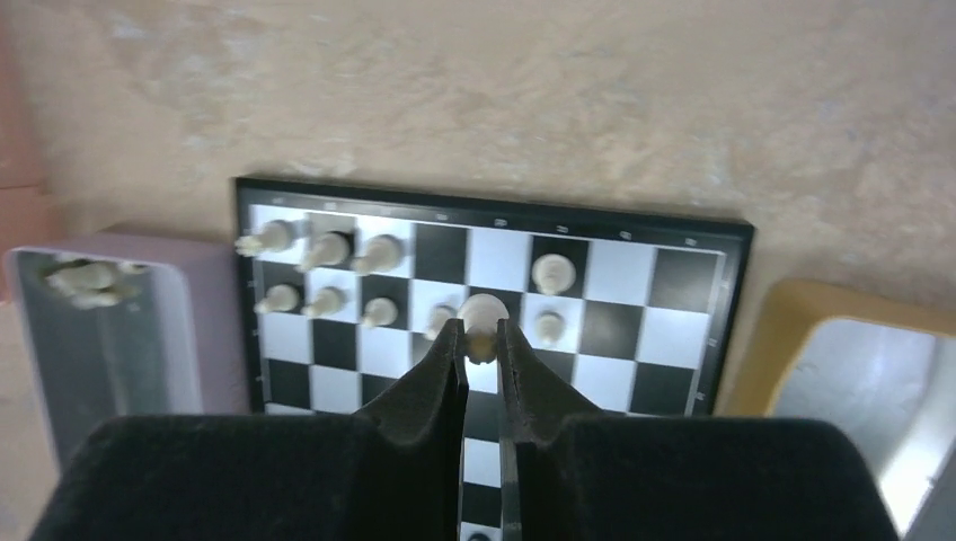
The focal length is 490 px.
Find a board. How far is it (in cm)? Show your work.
Location: (645, 304)
Opposite edges: (242, 294), (732, 318)
Size in pixels = √((732 - 242)² + (318 - 294)²) = 491 px
Physical size ≈ 27.7 cm
Distance from the camera = focal length × physical size / size in pixels = 490 × 27.7 / 491 = 27.6 cm
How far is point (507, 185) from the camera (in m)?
0.27
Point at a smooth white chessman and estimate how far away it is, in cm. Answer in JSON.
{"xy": [280, 299], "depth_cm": 28.6}
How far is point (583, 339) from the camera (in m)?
0.26
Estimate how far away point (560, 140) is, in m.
0.26
